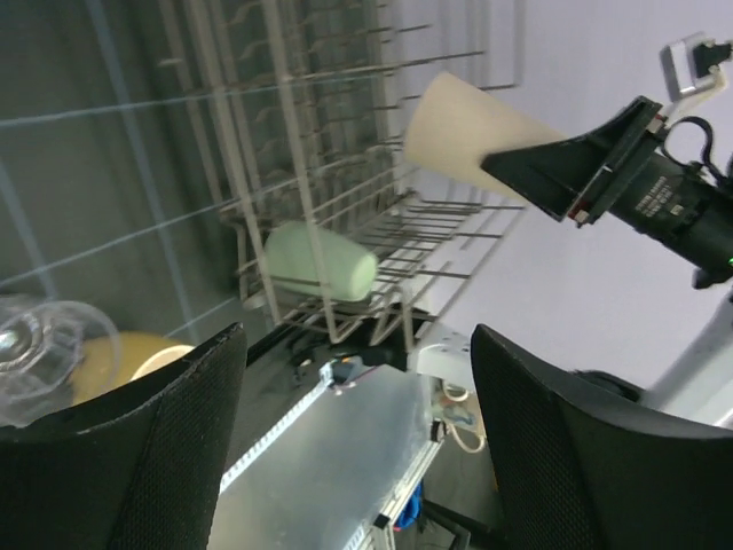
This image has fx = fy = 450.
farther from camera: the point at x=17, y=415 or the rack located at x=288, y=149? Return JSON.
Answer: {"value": "rack located at x=288, y=149"}
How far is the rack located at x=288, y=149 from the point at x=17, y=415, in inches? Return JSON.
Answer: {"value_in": 15.1}
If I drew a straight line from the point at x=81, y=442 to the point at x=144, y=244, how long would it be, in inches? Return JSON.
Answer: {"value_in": 15.8}
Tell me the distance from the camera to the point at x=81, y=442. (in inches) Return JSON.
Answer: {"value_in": 2.4}
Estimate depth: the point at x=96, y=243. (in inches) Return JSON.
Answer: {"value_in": 15.1}
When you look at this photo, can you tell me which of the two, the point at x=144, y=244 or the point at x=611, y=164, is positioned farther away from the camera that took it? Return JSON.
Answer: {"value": "point at x=144, y=244"}
